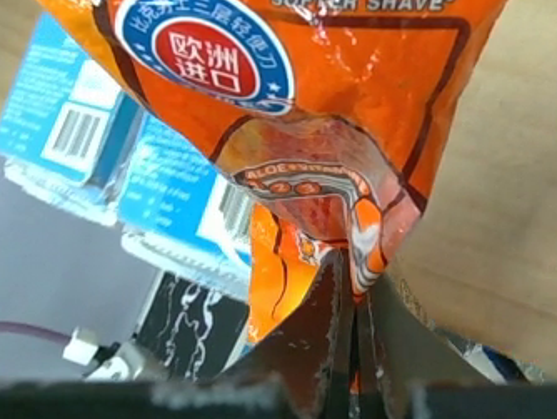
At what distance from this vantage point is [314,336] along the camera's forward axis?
9.4 cm

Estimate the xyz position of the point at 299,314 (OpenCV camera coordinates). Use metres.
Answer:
(0.003, 0.016, 0.102)

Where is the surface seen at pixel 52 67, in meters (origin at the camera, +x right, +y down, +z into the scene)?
(-0.099, -0.063, 0.301)

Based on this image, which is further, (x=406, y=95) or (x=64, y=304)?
(x=64, y=304)

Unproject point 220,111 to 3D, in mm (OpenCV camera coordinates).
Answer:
(-8, -14, 96)

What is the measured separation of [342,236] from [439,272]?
0.242 feet

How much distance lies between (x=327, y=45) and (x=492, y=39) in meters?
0.130

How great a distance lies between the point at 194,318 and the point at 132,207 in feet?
2.016

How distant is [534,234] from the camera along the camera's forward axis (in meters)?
0.170

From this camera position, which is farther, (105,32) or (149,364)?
(149,364)

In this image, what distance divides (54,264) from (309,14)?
32.60 inches

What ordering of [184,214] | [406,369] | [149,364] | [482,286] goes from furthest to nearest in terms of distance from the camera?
[149,364]
[184,214]
[482,286]
[406,369]

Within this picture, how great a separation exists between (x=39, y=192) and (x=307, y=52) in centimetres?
25.1

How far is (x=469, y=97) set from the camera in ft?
0.631

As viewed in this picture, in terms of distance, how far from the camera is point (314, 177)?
10.7 centimetres

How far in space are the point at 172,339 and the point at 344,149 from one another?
2.587 feet

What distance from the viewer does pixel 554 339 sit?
0.529 feet

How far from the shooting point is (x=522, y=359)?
0.541 ft

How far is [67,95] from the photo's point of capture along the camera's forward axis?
289 millimetres

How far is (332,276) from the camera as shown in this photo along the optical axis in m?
0.119

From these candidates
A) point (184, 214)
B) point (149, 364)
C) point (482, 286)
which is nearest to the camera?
point (482, 286)

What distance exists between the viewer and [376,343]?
95 mm
